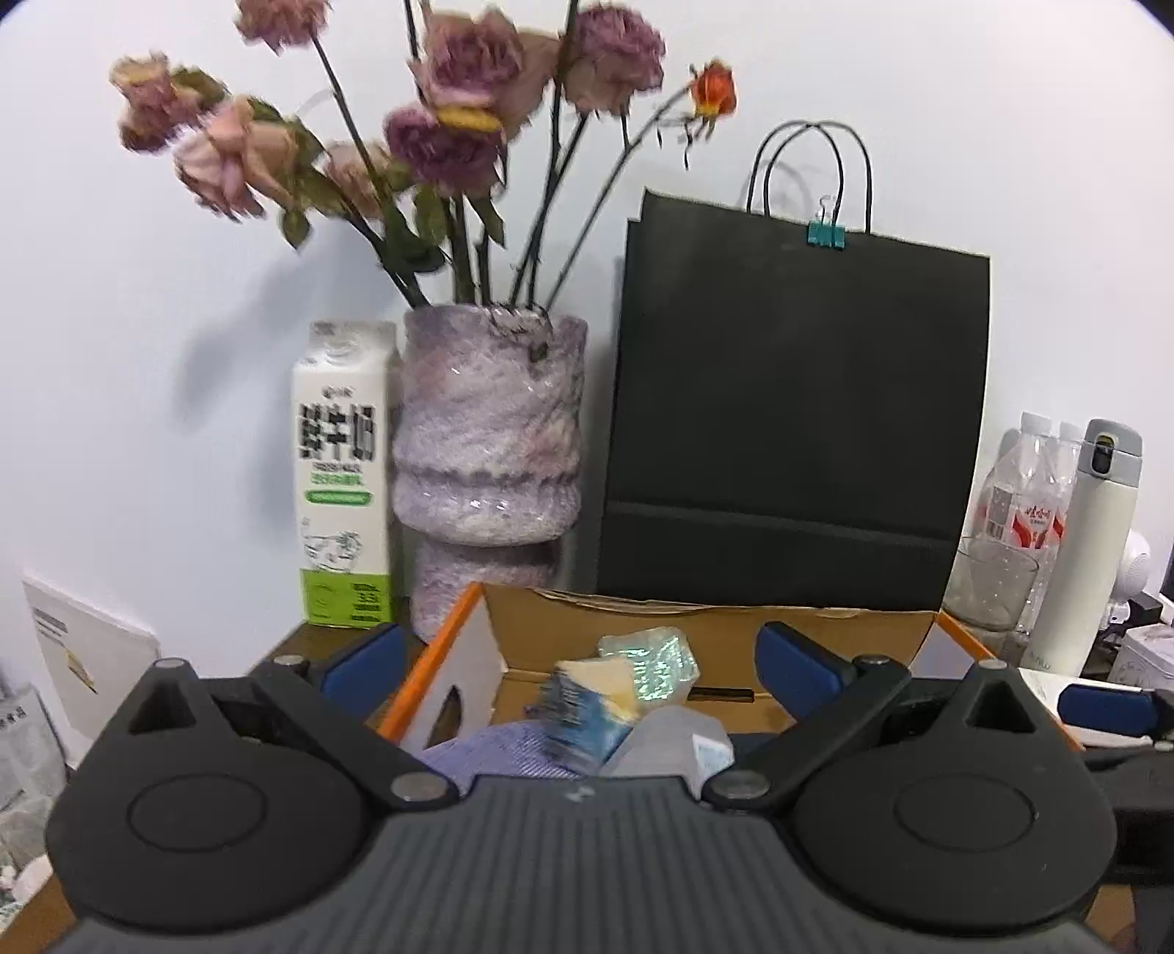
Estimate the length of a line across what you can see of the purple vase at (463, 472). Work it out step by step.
Real size ≈ 12.1 cm
Opposite edges: (396, 470), (576, 477)
Apparent size = sqrt((576 - 396)^2 + (477 - 470)^2) = 180 px
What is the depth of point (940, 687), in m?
0.08
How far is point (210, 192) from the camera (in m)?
0.20
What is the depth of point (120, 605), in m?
0.56
